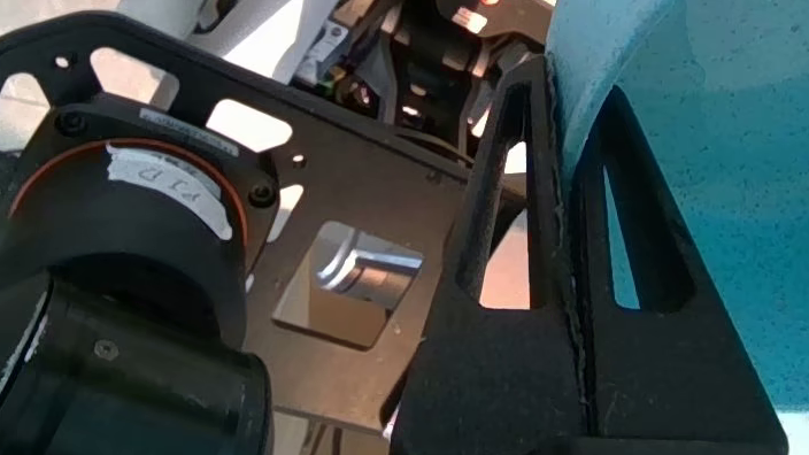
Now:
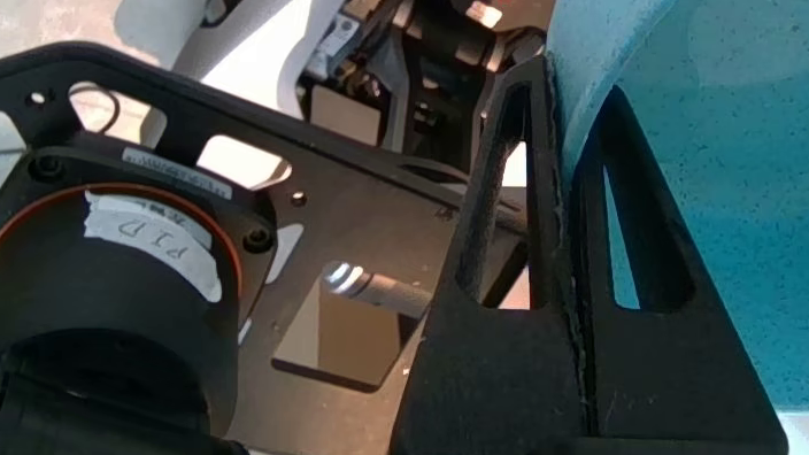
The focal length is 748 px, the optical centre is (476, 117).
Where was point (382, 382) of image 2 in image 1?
[374, 342]
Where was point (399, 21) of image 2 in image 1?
[387, 27]
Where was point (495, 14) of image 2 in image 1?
[481, 20]
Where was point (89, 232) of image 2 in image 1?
[112, 176]
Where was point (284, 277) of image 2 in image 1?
[284, 237]
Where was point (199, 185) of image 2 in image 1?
[209, 143]
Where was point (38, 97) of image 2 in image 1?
[62, 61]
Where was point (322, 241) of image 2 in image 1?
[320, 202]
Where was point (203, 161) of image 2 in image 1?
[212, 124]
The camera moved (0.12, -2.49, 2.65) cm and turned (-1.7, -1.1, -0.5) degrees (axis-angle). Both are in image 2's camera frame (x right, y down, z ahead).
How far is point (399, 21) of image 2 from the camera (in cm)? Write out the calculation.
In image 1: (387, 27)
Lens distortion: small
With the camera's turn undone = (387, 27) rotated by (1.7, 1.1, 0.5) degrees = (402, 4)
Parallax in y = 4 − 21 = -17 px
Pixels from centre = 4 − 117 = -113 px
Depth = (focal length × move down − pixels from centre × move ahead) ÷ parallax = (748 × (-2.49) − (-113) × 2.65) ÷ (-17) = (-1862.52 − (-299.45)) ÷ (-17) = -1563.07 ÷ (-17) = 91.9 cm
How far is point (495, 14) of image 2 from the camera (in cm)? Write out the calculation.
In image 1: (481, 20)
Lens distortion: small
With the camera's turn undone = (481, 20) rotated by (1.7, 1.1, 0.5) degrees = (496, -3)
Parallax in y = -3 − 14 = -17 px
Pixels from centre = -3 − 117 = -120 px
Depth = (focal length × move down − pixels from centre × move ahead) ÷ parallax = (748 × (-2.49) − (-120) × 2.65) ÷ (-17) = (-1862.52 − (-318)) ÷ (-17) = -1544.52 ÷ (-17) = 90.9 cm
